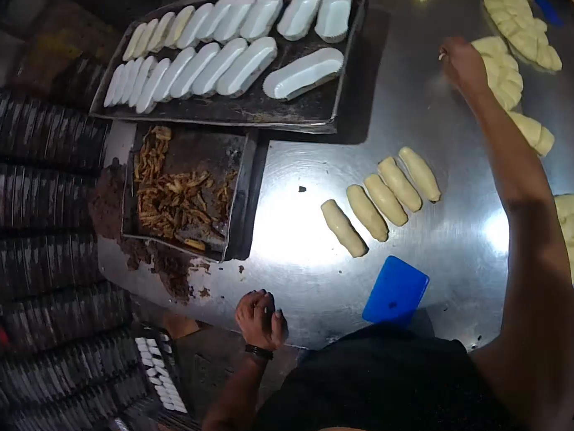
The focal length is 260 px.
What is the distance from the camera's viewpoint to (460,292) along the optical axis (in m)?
0.378

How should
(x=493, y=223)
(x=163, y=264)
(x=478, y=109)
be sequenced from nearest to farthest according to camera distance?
(x=478, y=109) → (x=493, y=223) → (x=163, y=264)

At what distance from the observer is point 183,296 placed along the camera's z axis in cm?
56.4

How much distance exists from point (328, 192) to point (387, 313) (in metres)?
0.255

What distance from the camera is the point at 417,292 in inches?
16.13

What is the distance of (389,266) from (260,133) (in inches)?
14.33

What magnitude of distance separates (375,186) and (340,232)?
0.104 m

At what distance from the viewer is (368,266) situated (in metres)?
0.440

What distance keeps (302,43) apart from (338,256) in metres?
0.436

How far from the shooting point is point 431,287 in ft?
1.316

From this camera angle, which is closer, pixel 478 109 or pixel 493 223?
pixel 478 109

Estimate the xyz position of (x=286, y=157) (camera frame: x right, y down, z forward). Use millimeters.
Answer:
(-3, -115, 504)

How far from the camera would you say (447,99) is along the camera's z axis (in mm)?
399

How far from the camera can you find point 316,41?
437mm

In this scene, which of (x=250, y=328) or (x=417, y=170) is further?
(x=250, y=328)

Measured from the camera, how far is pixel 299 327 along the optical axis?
0.483 m

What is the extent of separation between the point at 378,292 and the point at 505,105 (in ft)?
1.495

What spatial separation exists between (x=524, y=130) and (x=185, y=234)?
766 millimetres

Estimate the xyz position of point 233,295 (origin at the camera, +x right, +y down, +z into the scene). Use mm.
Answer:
(-120, 169, 527)

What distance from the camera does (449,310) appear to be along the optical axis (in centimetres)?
38.4

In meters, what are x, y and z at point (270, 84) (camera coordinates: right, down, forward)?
(-0.038, -0.233, 0.418)

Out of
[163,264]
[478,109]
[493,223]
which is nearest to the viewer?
[478,109]
